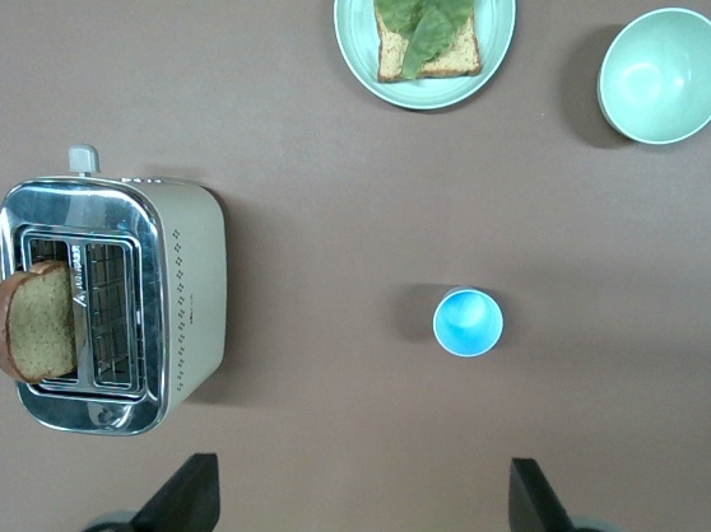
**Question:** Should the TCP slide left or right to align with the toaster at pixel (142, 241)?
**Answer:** left

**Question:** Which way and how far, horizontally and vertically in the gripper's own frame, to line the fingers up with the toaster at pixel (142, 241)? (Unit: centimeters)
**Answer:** 22 to the left; 9 up

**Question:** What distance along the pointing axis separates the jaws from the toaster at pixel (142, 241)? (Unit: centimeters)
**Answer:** 29

